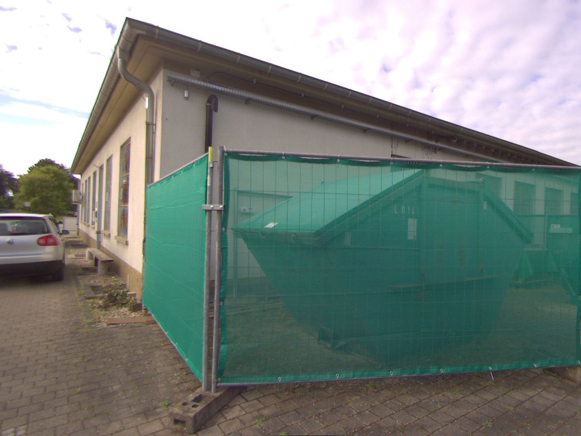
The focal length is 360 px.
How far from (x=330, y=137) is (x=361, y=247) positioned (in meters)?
4.87

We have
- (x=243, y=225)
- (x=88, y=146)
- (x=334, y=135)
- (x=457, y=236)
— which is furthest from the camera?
(x=88, y=146)

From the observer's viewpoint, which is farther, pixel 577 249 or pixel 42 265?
pixel 42 265

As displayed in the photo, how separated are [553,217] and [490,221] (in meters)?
0.66

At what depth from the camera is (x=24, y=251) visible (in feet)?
25.2

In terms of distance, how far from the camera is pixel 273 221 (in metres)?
2.97

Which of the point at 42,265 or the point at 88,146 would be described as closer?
the point at 42,265

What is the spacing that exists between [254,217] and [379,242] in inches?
44.6

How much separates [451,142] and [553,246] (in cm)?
750

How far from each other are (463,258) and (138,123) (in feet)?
20.9

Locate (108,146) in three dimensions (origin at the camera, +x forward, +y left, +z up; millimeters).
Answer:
(11176, 5468, 2063)

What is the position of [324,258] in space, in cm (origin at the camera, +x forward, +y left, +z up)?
(302, -29, -33)

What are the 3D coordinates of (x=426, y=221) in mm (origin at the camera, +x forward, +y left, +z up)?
(3223, -1255, -34)

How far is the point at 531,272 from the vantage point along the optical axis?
10.4ft

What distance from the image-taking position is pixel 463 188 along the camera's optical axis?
3.20 metres

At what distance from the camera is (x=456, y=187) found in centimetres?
332

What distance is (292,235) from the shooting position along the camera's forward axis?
295 centimetres

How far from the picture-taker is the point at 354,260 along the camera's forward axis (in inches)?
122

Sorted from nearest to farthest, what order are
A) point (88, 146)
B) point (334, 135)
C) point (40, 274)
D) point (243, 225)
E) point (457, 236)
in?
point (243, 225)
point (457, 236)
point (334, 135)
point (40, 274)
point (88, 146)

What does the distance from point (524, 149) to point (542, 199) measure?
33.1 ft

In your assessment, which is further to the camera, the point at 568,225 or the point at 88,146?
the point at 88,146

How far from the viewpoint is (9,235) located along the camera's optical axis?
757 centimetres

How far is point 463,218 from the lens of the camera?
10.3ft
